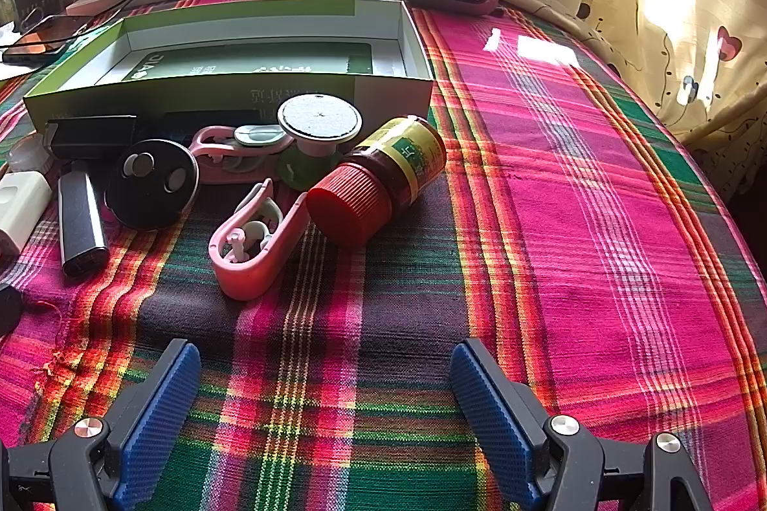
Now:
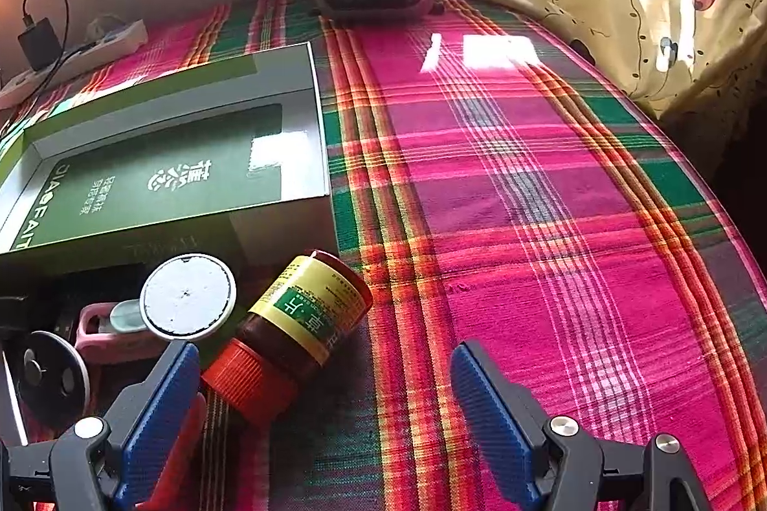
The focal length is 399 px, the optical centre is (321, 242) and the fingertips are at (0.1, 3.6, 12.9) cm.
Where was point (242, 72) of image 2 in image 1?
[340, 12]
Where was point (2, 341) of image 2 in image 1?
[88, 161]
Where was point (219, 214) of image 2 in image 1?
[345, 75]
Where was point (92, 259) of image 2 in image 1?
[207, 101]
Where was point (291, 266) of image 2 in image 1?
[391, 123]
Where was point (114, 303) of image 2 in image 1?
[234, 127]
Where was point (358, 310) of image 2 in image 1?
[440, 171]
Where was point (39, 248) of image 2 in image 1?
[157, 80]
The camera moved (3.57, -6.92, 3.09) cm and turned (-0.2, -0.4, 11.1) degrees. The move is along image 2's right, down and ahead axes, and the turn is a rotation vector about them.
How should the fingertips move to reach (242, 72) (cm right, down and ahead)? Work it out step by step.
In image 1: (340, 12)
Lens distortion: too large to triangulate
Estimated depth ≈ 24.5 cm
Right of the camera ≈ -5.3 cm
Down from the camera ≈ -11.3 cm
From the fingertips = (right, down, depth) - fingertips = (-5.3, -11.3, 24.5) - (0.1, 3.6, 12.9) = (-5.4, -14.9, 11.6) cm
Between the fingers? no
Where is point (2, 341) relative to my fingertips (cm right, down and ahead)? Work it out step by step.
In image 1: (88, 161)
Lens distortion: too large to triangulate
Estimated depth ≈ 15.1 cm
Right of the camera ≈ -16.4 cm
Down from the camera ≈ 5.1 cm
From the fingertips = (right, down, depth) - fingertips = (-16.4, 5.1, 15.1) - (0.1, 3.6, 12.9) = (-16.5, 1.5, 2.2) cm
Between the fingers? no
